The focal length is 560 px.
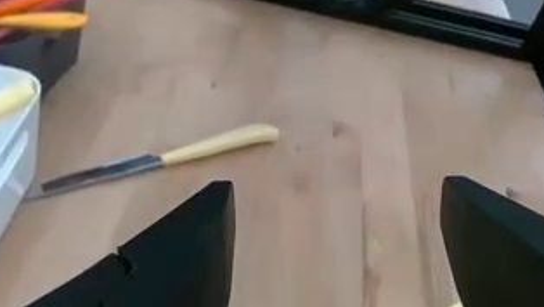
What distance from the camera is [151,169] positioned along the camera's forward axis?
0.47 m

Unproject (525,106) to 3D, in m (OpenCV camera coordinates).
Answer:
(0.291, -0.054, 0.635)

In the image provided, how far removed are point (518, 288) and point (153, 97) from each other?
1.565 feet

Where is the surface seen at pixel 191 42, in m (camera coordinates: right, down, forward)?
(-0.087, -0.121, 0.605)

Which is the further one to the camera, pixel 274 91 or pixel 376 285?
pixel 274 91

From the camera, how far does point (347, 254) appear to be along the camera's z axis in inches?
17.27

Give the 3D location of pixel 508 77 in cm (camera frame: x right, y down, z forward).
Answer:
(29.0, -9.4, 67.6)

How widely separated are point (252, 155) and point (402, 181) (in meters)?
0.14

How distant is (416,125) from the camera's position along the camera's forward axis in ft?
1.88

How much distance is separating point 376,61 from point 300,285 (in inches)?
12.73

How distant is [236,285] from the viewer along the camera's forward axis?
402mm

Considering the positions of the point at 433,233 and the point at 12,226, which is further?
the point at 433,233

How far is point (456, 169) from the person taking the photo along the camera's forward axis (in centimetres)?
53.4

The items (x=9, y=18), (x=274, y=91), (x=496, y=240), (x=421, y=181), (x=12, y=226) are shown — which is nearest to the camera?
(x=496, y=240)

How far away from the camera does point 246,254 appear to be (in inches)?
16.63

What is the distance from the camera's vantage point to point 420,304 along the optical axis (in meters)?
0.42

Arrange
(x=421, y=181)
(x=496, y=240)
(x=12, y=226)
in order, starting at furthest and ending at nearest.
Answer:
(x=421, y=181)
(x=12, y=226)
(x=496, y=240)

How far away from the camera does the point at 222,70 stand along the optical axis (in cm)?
57.8

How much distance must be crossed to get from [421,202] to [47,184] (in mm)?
308

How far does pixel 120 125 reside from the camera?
493 mm

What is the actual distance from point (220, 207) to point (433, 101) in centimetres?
55.3

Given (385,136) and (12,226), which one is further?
(385,136)

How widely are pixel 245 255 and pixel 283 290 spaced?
0.04 m
